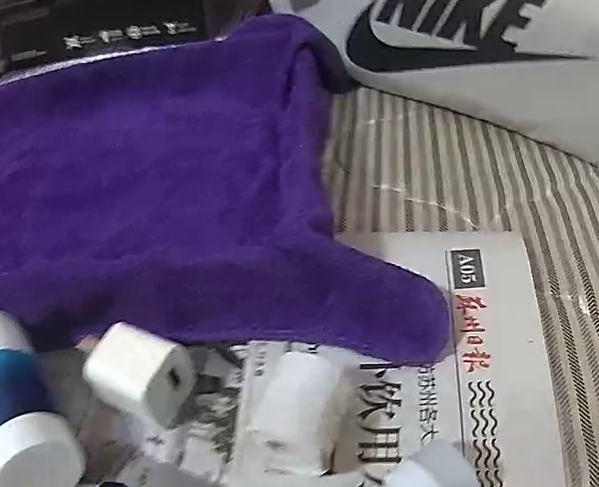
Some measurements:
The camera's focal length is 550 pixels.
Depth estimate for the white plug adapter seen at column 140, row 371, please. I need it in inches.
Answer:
Somewhere near 7.0 in.
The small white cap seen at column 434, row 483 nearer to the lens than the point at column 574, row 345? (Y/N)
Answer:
Y
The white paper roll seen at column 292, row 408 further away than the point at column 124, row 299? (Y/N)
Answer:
N
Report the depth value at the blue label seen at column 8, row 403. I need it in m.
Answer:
0.166 m, roughly.
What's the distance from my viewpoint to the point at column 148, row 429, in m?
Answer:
I'd estimate 0.191 m.
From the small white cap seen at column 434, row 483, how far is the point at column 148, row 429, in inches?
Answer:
Somewhere around 4.2 in.
